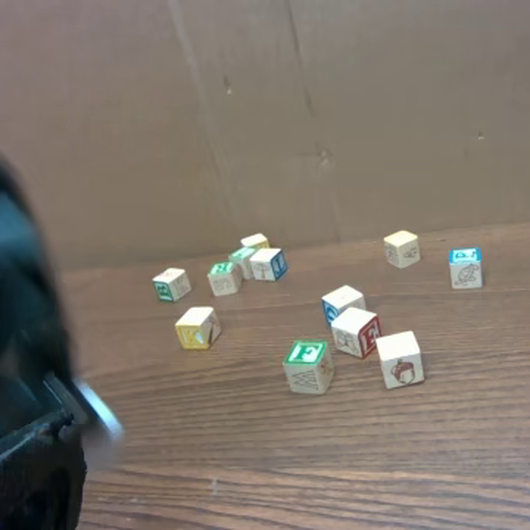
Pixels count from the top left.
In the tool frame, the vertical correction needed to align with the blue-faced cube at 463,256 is 12 cm down.
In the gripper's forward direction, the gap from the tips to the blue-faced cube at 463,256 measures 37 cm.
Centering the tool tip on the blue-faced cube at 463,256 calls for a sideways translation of 13 cm right.
